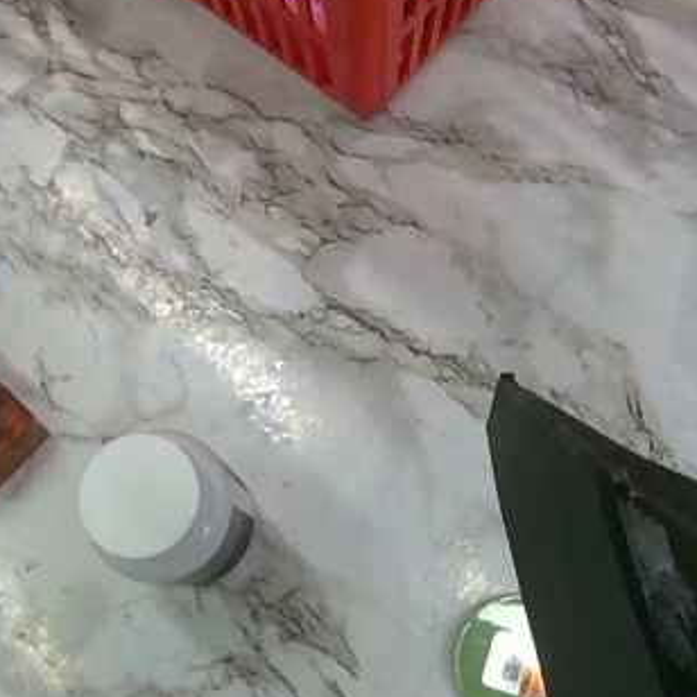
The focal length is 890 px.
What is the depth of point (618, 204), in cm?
37.9
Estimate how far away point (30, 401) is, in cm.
38.0
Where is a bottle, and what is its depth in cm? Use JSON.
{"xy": [166, 512], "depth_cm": 27.1}
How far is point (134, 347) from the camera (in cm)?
38.3
